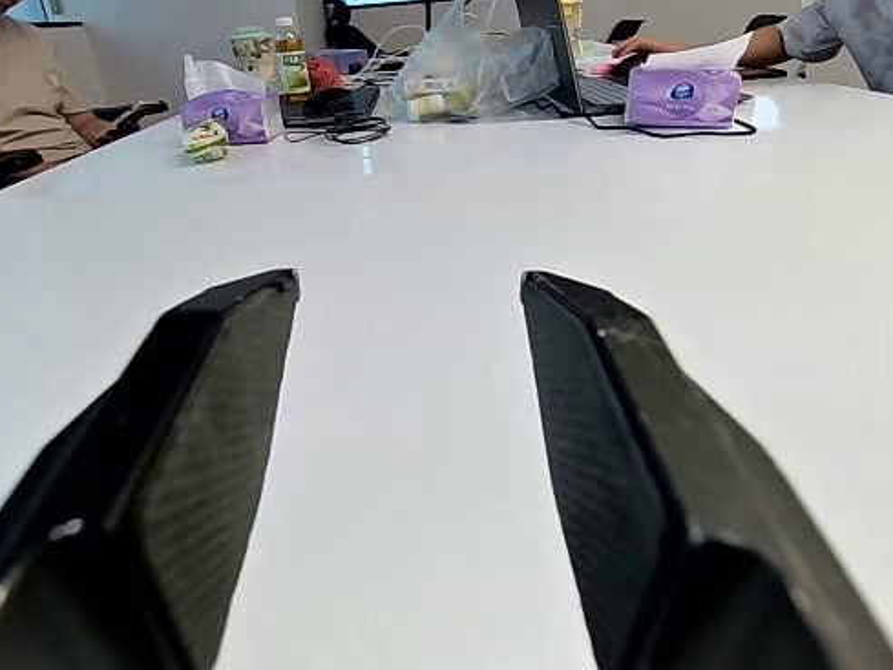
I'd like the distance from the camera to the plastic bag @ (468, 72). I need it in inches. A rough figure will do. 32 in
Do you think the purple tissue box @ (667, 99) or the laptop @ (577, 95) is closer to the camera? The purple tissue box
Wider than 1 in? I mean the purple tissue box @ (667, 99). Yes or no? Yes
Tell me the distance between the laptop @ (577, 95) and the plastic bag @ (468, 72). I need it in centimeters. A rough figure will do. 16 cm
